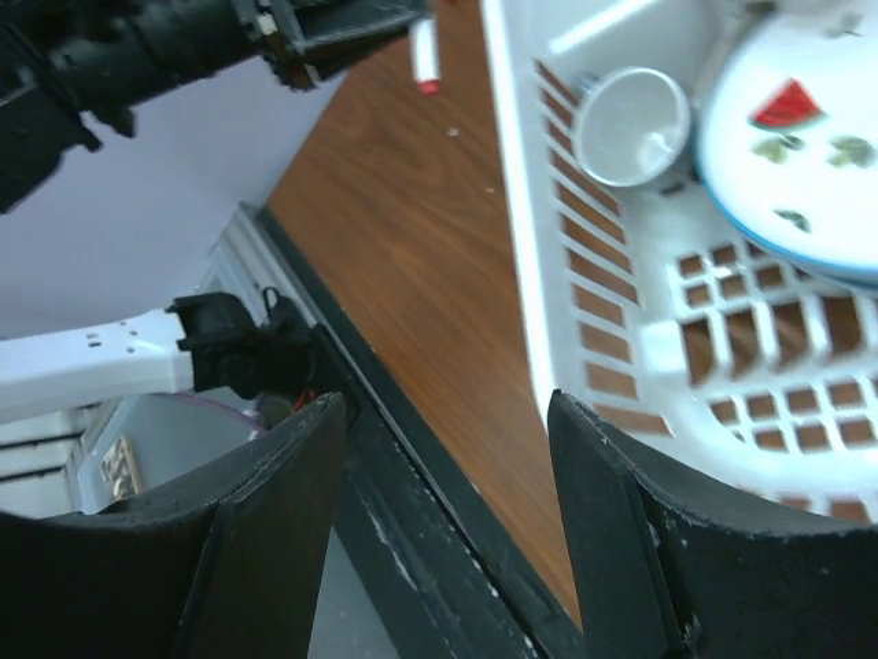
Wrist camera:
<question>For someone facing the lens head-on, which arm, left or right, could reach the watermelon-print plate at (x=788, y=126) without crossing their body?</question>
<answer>Left</answer>
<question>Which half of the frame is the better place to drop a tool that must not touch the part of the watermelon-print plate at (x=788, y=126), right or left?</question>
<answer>Left</answer>
